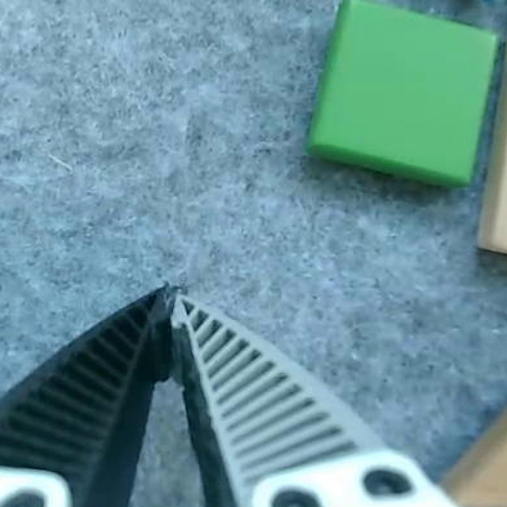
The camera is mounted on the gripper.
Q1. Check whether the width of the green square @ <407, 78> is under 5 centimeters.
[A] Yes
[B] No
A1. [A]

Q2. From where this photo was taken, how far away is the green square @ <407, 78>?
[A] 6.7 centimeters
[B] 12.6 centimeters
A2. [B]

